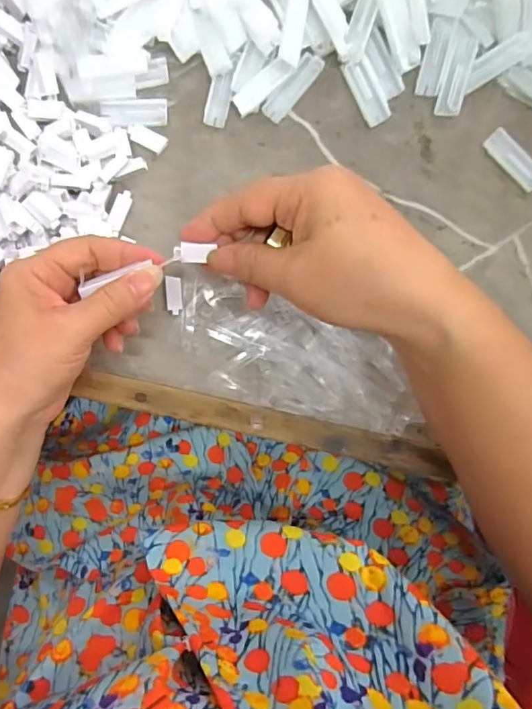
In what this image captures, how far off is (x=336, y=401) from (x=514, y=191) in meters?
0.169

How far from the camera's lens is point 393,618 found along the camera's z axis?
255mm

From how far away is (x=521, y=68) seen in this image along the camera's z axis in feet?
1.204

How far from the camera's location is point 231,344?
0.339m

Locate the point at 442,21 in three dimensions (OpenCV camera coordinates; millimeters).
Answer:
(96, -191, 358)

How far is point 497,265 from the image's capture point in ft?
1.219

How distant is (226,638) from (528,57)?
37.2 cm

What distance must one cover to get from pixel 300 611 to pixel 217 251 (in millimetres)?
197

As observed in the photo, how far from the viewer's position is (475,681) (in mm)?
226

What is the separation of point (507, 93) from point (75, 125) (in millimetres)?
266

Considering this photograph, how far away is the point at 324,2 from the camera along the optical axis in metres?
0.339

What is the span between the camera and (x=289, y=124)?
0.354 m

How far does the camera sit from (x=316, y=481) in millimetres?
397

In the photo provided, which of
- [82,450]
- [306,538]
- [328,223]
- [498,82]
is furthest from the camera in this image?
[82,450]

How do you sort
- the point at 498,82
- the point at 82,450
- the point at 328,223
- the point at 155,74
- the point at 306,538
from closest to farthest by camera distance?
the point at 328,223 → the point at 306,538 → the point at 155,74 → the point at 498,82 → the point at 82,450

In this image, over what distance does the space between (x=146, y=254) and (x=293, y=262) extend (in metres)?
0.081

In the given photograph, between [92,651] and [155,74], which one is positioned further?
[155,74]

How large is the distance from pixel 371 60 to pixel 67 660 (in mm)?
402

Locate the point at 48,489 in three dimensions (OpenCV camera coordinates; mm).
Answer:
(-176, 110, 375)

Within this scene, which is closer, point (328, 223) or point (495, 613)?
point (328, 223)

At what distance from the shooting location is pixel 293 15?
336 millimetres

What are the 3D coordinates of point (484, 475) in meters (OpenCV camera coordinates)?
(0.107, 0.065, 0.282)

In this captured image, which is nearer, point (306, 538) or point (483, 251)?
point (306, 538)
